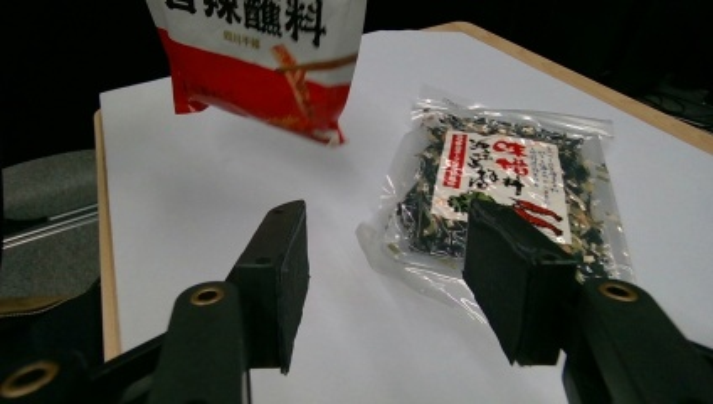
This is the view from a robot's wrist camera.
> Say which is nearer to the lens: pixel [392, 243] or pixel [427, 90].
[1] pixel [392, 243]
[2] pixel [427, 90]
[1]
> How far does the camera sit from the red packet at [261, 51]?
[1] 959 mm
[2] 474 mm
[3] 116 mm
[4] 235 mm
[4]
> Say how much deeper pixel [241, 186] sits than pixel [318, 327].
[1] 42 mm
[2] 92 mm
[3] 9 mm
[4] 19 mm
[2]
